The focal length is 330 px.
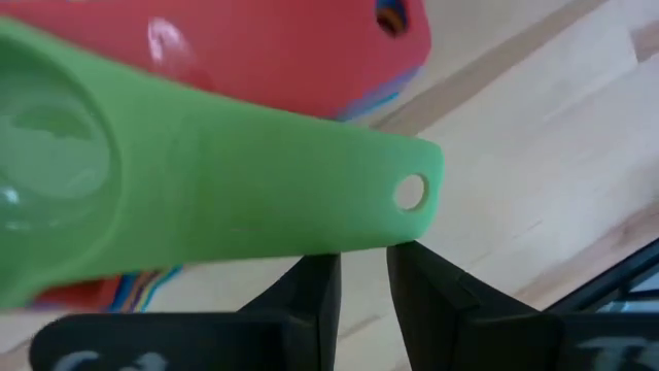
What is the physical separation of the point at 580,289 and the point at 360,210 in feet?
0.64

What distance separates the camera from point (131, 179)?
7.3 cm

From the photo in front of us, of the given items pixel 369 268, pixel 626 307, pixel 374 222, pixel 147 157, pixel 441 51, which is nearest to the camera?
pixel 147 157

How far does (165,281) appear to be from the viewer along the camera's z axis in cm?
15.8

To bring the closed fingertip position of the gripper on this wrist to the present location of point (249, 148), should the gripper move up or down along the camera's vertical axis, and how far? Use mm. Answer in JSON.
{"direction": "up", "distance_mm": 29}

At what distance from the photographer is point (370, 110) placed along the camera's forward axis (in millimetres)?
152

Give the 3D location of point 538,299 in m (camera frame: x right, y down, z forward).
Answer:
(0.128, 0.069, 0.206)

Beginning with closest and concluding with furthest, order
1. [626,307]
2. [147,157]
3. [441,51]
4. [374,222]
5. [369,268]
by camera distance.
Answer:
[147,157]
[374,222]
[441,51]
[369,268]
[626,307]

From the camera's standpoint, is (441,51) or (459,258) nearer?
(441,51)

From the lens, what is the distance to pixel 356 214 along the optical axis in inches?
3.76

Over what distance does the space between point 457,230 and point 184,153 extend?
0.490 ft

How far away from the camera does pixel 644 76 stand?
17.4 centimetres

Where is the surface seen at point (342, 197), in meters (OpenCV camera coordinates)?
(0.003, 0.002, 0.093)

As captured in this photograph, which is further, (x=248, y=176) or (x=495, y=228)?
(x=495, y=228)

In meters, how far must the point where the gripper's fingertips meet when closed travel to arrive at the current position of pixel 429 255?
0.03

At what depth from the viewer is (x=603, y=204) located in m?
0.20

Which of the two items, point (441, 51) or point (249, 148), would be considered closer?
point (249, 148)

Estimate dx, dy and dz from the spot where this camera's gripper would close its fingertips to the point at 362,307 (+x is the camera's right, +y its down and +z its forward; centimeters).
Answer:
(0.7, 4.6, 7.4)

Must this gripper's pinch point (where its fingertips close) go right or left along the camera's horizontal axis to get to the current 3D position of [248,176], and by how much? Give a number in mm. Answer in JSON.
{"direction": "left", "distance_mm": 30}

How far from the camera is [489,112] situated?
16.4 cm

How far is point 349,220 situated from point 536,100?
133 millimetres

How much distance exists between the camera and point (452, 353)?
6.0 centimetres

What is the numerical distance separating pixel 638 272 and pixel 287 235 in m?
0.24

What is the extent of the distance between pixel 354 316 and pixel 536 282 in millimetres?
115

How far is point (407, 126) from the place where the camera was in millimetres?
158

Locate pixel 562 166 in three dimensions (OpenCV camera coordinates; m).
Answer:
(0.126, -0.012, 0.181)

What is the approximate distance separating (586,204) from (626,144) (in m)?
0.04
